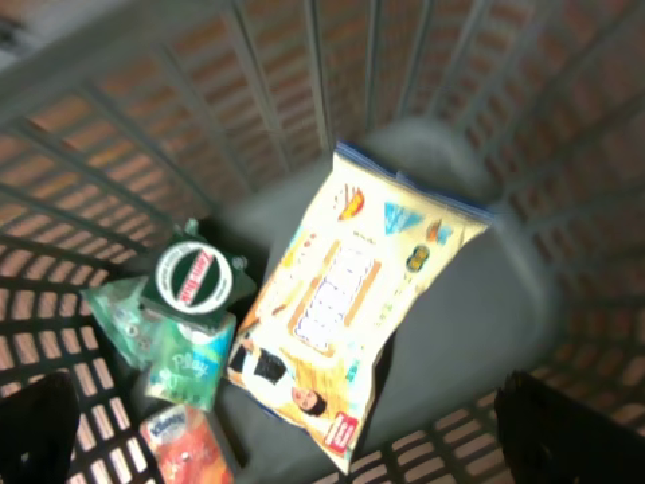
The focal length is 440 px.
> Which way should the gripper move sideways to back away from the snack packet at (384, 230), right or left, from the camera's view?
Left.
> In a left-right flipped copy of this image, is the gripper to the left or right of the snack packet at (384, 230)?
Right.
